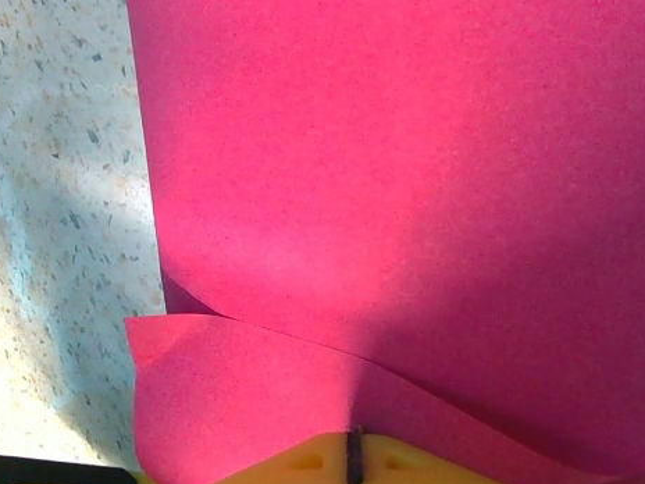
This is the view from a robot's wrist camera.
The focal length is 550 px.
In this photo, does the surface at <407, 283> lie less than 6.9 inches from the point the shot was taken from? yep
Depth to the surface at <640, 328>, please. roughly 58 millimetres
